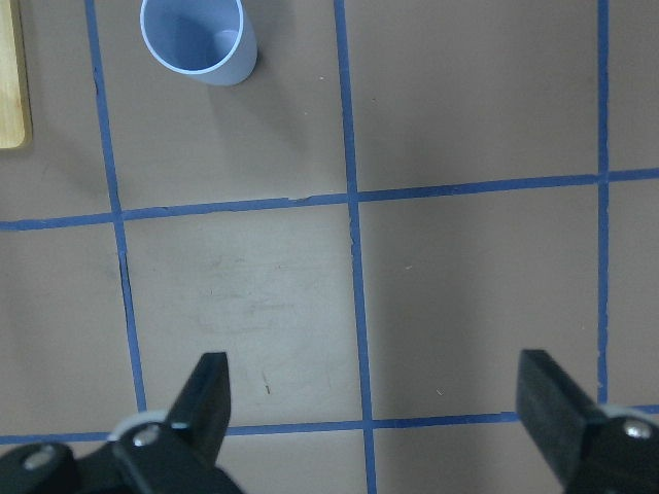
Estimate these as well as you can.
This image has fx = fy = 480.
The cup, relative to the gripper: left side or right side? Return JSON. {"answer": "left"}
How much farther forward along the approach axis is the cup than the fingertips? [centimetres] Return JSON. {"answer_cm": 32.7}
Find how much the cup is above or below the end effector axis, per the wrist camera. [centimetres] Return JSON. Positive means up. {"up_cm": 16.7}
